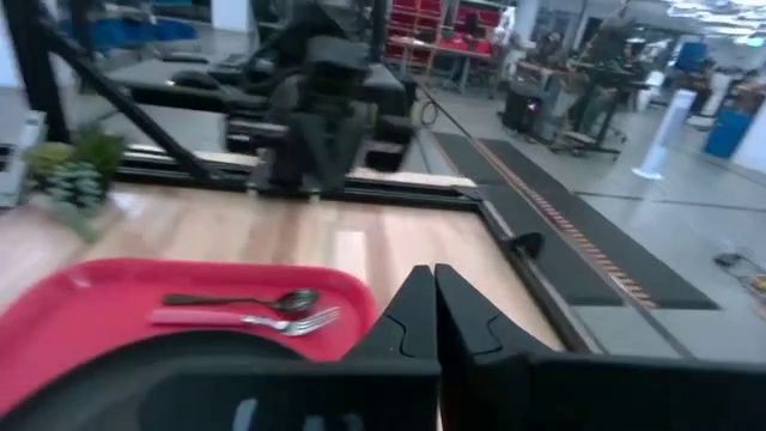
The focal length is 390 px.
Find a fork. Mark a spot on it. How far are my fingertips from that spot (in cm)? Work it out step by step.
Where the fingertips would meet: pixel (425, 285), depth ≈ 10.9 cm
Fork: pixel (165, 316), depth ≈ 40.2 cm
Ahead = object depth - fingertip depth = 40.2 - 10.9 = 29.3 cm
Right of the fingertips ≈ -24.2 cm
Down from the fingertips ≈ 8.3 cm
Distance = √(ahead² + right² + down²) = √(29.3² + (-24.2)² + 8.3²) = 38.9 cm
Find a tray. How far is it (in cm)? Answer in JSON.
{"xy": [76, 317], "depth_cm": 38.7}
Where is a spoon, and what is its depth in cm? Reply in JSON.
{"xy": [296, 301], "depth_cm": 44.0}
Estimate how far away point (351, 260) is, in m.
0.554
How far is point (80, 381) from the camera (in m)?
0.294
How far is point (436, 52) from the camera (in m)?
5.111
